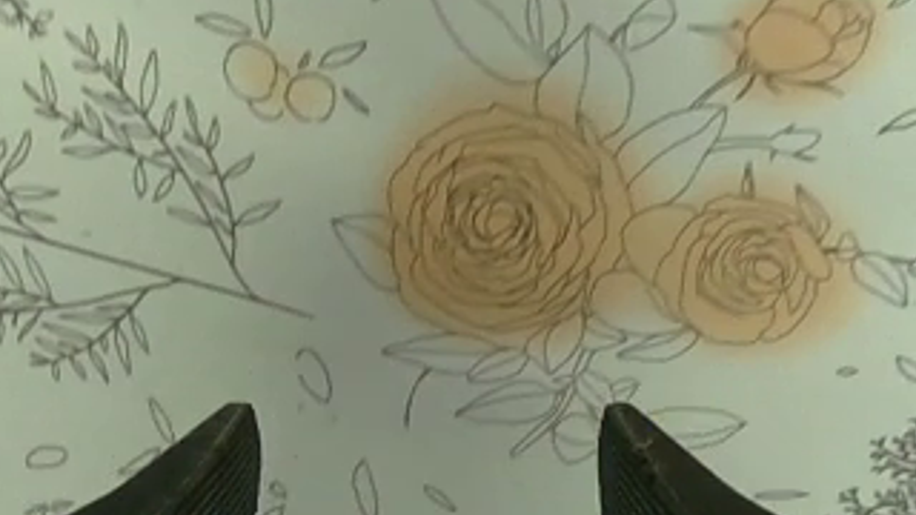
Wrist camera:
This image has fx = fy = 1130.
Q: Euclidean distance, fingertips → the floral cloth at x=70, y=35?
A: 9.0 cm
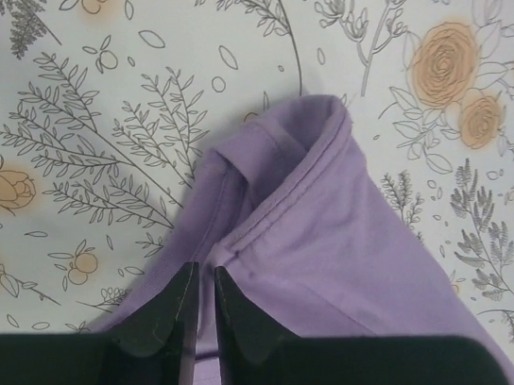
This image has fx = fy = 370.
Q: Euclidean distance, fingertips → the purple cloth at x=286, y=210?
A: 4.3 cm
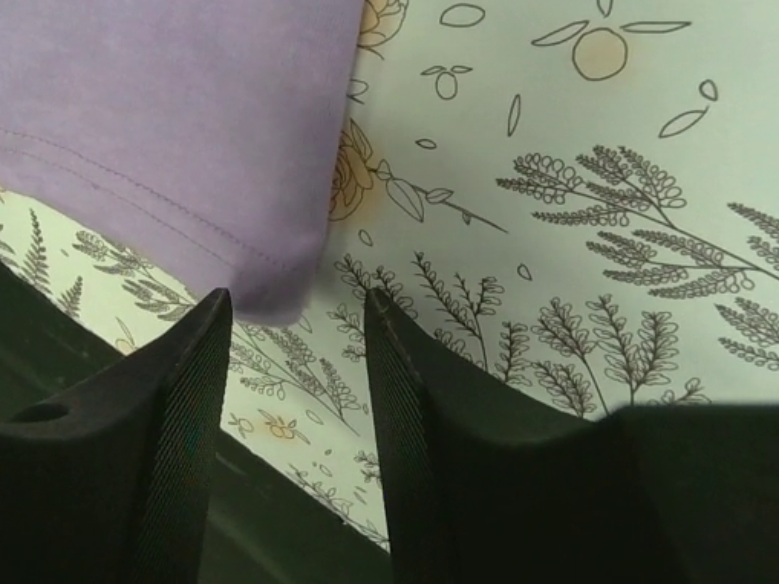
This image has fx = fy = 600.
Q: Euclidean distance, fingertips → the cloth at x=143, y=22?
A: 7.7 cm
